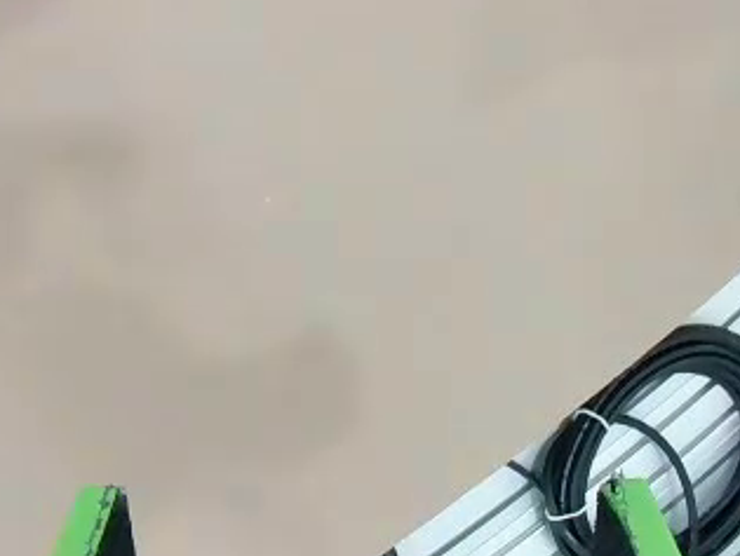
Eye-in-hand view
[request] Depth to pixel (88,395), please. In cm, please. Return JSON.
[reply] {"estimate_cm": 28.0}
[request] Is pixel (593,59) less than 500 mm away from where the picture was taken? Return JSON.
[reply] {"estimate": true}
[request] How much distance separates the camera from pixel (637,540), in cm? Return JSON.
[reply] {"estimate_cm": 11.7}
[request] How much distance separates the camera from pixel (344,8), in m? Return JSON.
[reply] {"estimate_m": 0.272}
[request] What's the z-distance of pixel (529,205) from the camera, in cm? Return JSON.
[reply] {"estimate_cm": 30.5}
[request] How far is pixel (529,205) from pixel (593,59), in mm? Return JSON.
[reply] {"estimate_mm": 59}
